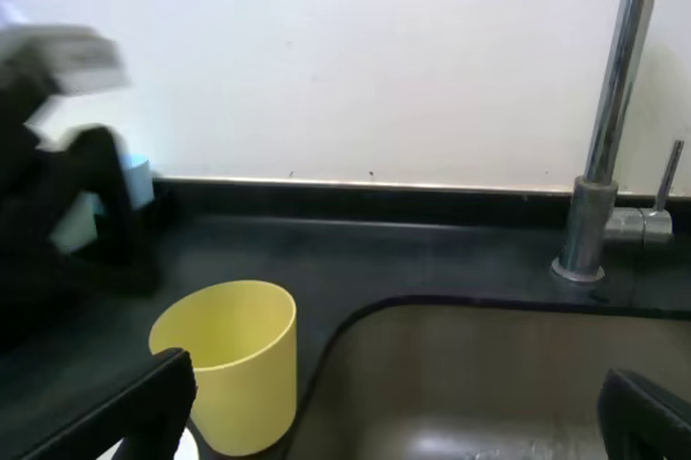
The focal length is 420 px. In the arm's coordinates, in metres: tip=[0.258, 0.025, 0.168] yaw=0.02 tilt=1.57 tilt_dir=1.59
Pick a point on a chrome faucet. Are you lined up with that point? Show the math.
Chrome faucet: pixel (603, 152)
Spot straight below the gripper: below the picture
Offset right in the picture ~ 0.169 m
Offset up in the picture ~ 0.282 m
Picture right, in the arm's axes = (cos(yaw), sin(yaw)) = (cos(0.02), sin(0.02)) = (1.000, 0.020)
Picture up, in the arm's axes = (-sin(yaw), cos(yaw)) = (-0.020, 1.000)
Move = offset right * picture right + offset up * picture up = 0.169 * (1.000, 0.020) + 0.282 * (-0.020, 1.000) = (0.163, 0.285) m
Goal = tip + move = (0.258, 0.025) + (0.163, 0.285) = (0.421, 0.310) m
Length of the move = sqrt(0.163**2 + 0.285**2) = 0.328 m
Lined up (within 0.02 m)? 0.328 >= 0.02, so no
